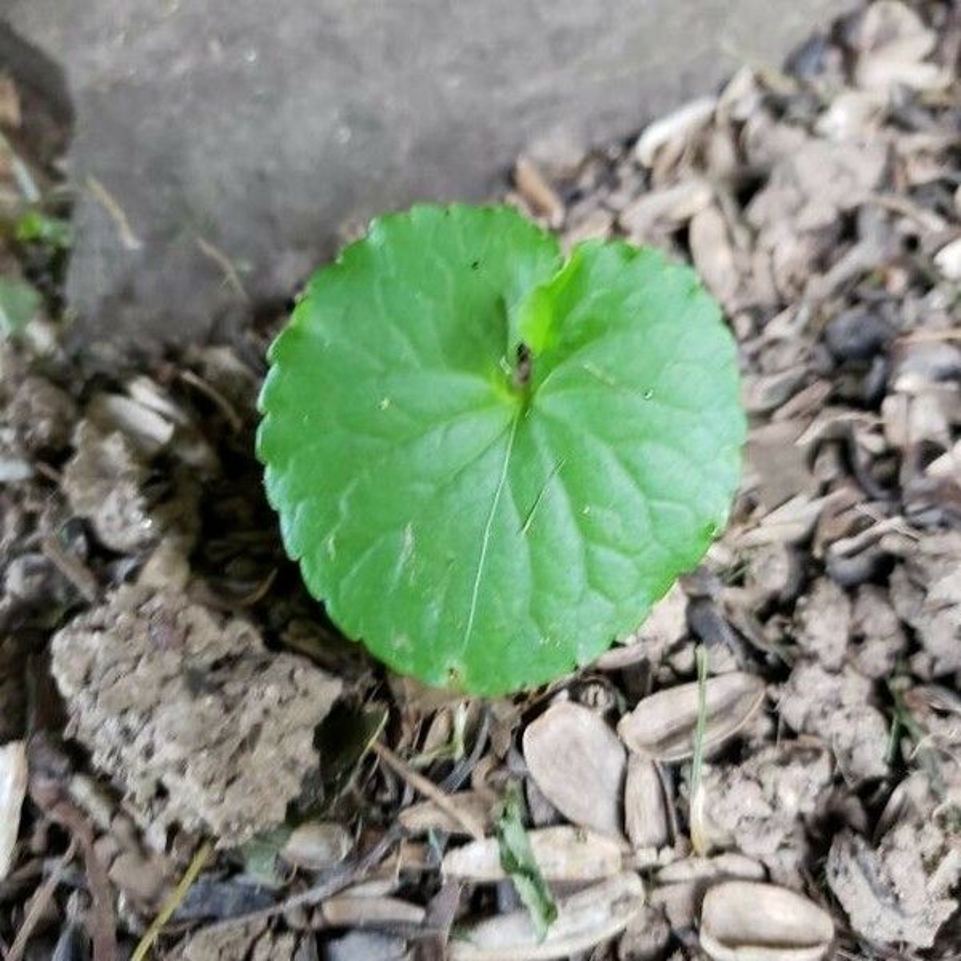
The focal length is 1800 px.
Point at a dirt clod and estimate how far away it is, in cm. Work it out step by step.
Pixel: (191, 713)
Opposite edges: (66, 627), (300, 787)
Size in pixels = √((300 − 66)² + (787 − 627)²) = 283 px
Physical size ≈ 2.2 cm
Depth = focal length × physical size ÷ size in pixels = 1800 × 2.2 ÷ 283 = 14.0 cm
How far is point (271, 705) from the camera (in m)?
0.140
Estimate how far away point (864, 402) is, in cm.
16.2
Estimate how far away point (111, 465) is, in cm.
15.1
